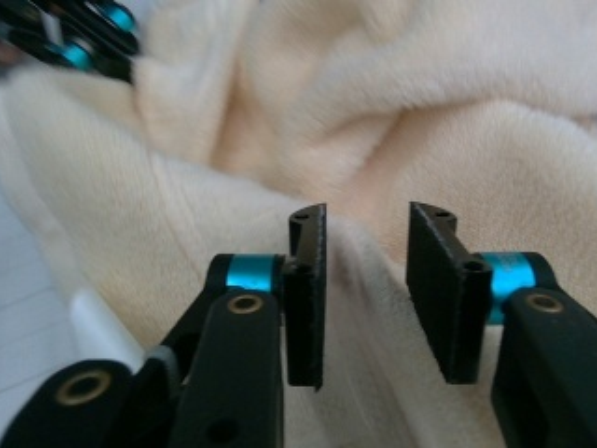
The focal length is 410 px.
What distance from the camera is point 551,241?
11.2 centimetres

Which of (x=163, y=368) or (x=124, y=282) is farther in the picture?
(x=124, y=282)

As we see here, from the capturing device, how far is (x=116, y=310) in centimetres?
14.5

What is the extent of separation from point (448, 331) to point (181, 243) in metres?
0.10

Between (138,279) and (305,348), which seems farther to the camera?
(138,279)

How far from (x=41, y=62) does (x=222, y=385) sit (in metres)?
0.23

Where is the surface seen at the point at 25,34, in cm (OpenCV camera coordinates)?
(-13.4, -9.3, 20.8)

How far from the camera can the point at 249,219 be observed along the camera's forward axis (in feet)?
0.49

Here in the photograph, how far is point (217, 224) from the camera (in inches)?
5.98

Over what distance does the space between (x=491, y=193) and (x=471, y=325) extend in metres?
0.08

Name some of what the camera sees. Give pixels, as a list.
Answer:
- towel (491,140)

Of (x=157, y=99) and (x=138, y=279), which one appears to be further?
(x=157, y=99)

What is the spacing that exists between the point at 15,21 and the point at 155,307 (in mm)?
169

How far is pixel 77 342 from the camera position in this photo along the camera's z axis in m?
0.17

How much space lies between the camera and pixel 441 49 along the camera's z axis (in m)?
0.14

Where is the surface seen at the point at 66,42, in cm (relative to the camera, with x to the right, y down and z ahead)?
(-11.8, -9.3, 21.3)

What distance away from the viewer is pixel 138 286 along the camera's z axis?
5.75 inches

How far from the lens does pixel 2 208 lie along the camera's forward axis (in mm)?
226
